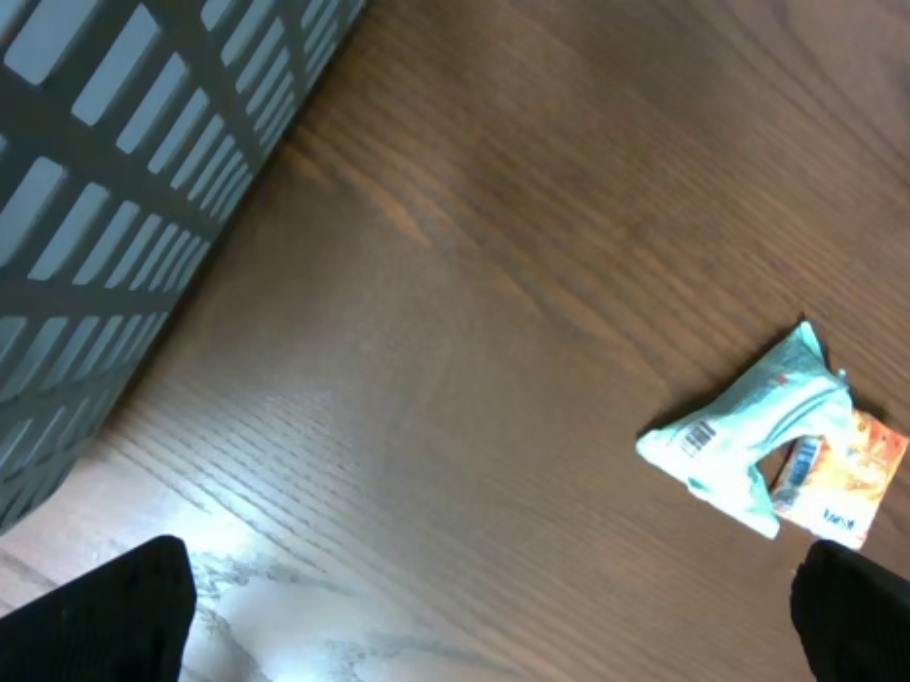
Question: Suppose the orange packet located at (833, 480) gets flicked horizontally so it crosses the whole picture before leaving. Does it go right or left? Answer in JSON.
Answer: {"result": "left"}

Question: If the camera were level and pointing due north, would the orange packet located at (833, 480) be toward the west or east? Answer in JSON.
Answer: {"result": "east"}

